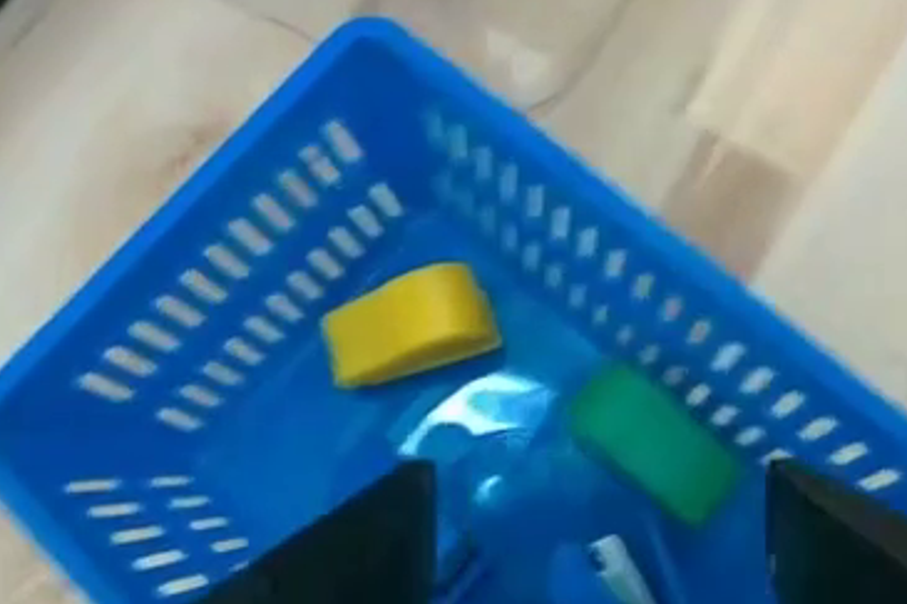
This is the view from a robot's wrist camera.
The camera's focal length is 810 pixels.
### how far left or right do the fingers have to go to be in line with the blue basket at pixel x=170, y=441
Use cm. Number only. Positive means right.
-9.2

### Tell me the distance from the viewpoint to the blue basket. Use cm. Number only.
18.1

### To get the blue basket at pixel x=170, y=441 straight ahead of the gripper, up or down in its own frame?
down

